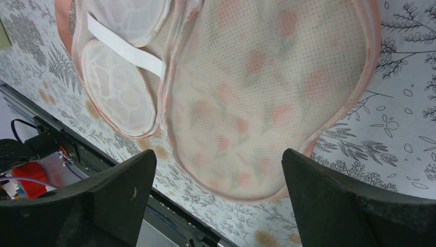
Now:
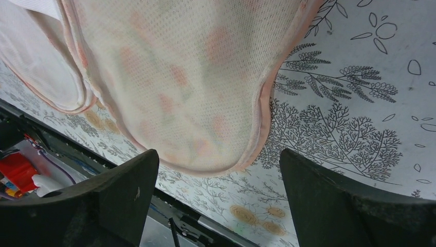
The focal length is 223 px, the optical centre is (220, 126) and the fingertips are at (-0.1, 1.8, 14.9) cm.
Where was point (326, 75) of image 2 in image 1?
[352, 143]
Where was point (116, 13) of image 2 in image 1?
[208, 80]
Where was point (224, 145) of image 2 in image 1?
[264, 180]
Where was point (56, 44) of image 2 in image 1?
[149, 90]
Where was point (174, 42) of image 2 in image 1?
[246, 105]
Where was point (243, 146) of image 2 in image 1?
[282, 182]
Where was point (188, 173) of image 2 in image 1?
[224, 199]
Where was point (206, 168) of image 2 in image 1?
[243, 196]
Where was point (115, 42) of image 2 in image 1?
[196, 96]
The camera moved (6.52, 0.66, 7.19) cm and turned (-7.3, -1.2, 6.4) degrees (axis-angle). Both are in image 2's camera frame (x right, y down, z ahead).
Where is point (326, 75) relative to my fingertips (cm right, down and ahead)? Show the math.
Same point in image 1: (352, 143)
Lens distortion: small
Corrected for the turn = (352, 143) rotated by (7.3, 1.2, -6.4) degrees = (358, 99)
Shift in x = 358 − 326 = 32 px
Pixels from centre = 358 − 220 = 138 px
Depth = (focal length × move right − pixels from centre × move ahead) / shift = (223 × 6.52 − 138 × 7.19) / 32 = (1453.96 − 992.22) / 32 = 461.74 / 32 = 14.4 cm
Right of the camera = (x − centre x) × depth / focal length = (326 − 220) × 14.4 / 223 = 6.8 cm
Down from the camera = (y − centre y) × depth / focal length = (75 − 126) × 14.4 / 223 = -3.3 cm
From the fingertips = (right, down, depth) − fingertips = (6.8, -3.3, 14.4) − (-0.1, 1.8, 14.9) = (6.9, -5.1, -0.5) cm
Between the fingers? no
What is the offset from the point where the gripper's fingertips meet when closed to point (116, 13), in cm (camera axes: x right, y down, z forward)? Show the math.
Same point in image 1: (208, 80)
Lens distortion: small
Corrected for the turn = (208, 80) rotated by (7.3, 1.2, -6.4) degrees = (205, 51)
Shift in x = 205 − 116 = 89 px
Pixels from centre = 205 − 220 = -15 px
Depth = (focal length × move right − pixels from centre × move ahead) / shift = (223 × 6.52 − (-15) × 7.19) / 89 = (1453.96 − (-107.85)) / 89 = 1561.81 / 89 = 17.5 cm
Right of the camera = (x − centre x) × depth / focal length = (116 − 220) × 17.5 / 223 = -8.2 cm
Down from the camera = (y − centre y) × depth / focal length = (13 − 126) × 17.5 / 223 = -8.9 cm
From the fingertips = (right, down, depth) − fingertips = (-8.2, -8.9, 17.5) − (-0.1, 1.8, 14.9) = (-8.1, -10.7, 2.6) cm
Between the fingers? no
